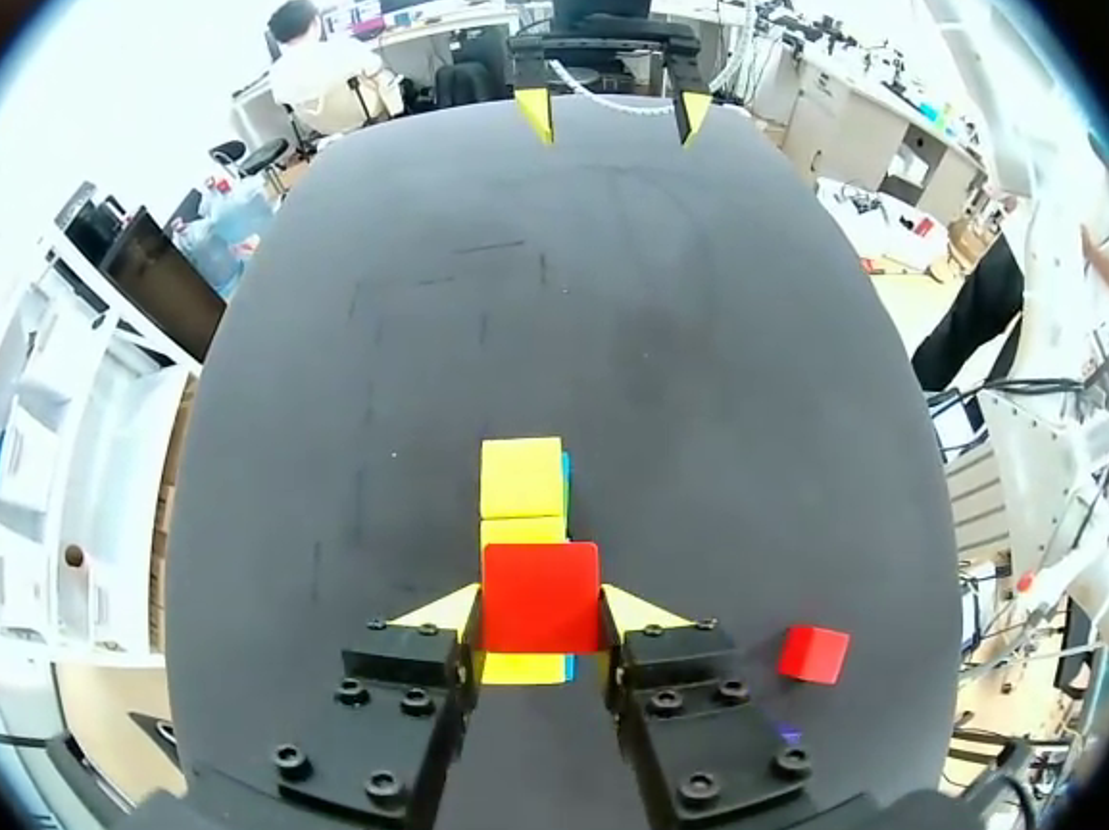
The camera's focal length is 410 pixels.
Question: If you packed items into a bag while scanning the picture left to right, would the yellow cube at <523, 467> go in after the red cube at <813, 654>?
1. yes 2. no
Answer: 2

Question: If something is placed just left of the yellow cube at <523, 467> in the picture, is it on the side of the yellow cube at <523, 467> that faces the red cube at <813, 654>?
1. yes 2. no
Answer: 2

